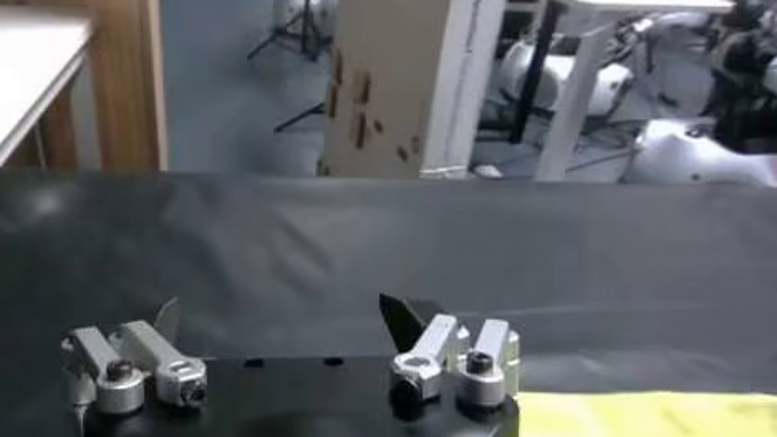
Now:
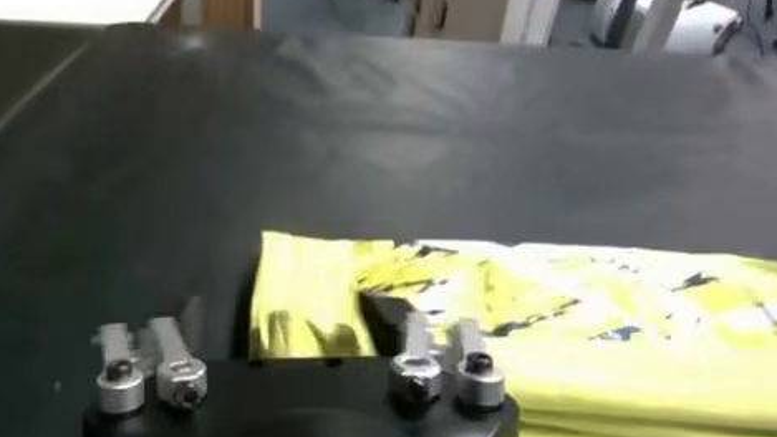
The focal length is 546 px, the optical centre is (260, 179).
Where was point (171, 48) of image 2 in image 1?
[11, 216]
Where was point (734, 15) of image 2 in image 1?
[627, 73]
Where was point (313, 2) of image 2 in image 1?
[232, 62]
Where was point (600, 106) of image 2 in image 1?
[608, 293]
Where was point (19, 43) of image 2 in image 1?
out of view
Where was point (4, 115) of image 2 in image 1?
out of view
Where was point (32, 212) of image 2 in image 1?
out of view
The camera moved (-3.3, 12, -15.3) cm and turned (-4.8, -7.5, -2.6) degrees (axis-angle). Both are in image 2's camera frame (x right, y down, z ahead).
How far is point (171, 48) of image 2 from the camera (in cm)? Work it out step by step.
Same point in image 1: (11, 216)
Lens distortion: small
Corrected for the turn = (11, 216) rotated by (4.8, 7.5, 2.6) degrees = (93, 160)
Parallax in y = 160 - 48 = 112 px
Pixels from centre = 160 - 179 = -19 px
Depth = (focal length * move down - pixels from centre * move ahead) / parallax = (546 * 12 - (-19) * (-15.3)) / 112 = (6552 - 290.7) / 112 = 6261.3 / 112 = 55.9 cm
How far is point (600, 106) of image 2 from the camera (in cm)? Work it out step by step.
Same point in image 1: (608, 293)
Lens distortion: small
Corrected for the turn = (608, 293) rotated by (4.8, 7.5, 2.6) degrees = (706, 273)
Parallax in y = 273 - 106 = 167 px
Pixels from centre = 273 - 179 = 94 px
Depth = (focal length * move down - pixels from centre * move ahead) / parallax = (546 * 12 - 94 * (-15.3)) / 167 = (6552 - (-1438.2)) / 167 = 7990.2 / 167 = 47.8 cm
